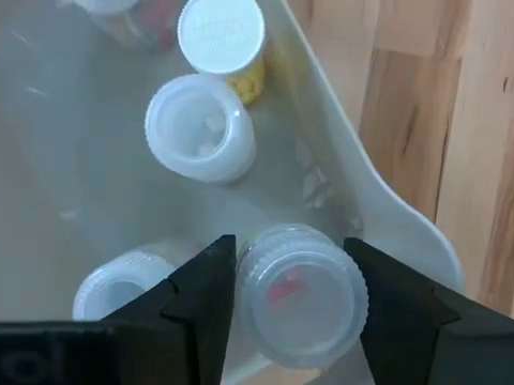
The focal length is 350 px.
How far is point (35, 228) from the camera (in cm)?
17.0
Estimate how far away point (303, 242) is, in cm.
8.6
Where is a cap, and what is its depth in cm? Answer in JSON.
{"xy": [252, 289], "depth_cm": 8.5}
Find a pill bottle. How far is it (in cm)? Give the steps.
Position in the image: (300, 299)
Edges: (254, 240), (344, 353)
Size in pixels = √((344 - 254)² + (353 - 240)²) = 144 px
Real size ≈ 3.6 cm
Depth = focal length · real size / size in pixels = 350 · 3.6 / 144 = 8.8 cm
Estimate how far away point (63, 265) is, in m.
0.17
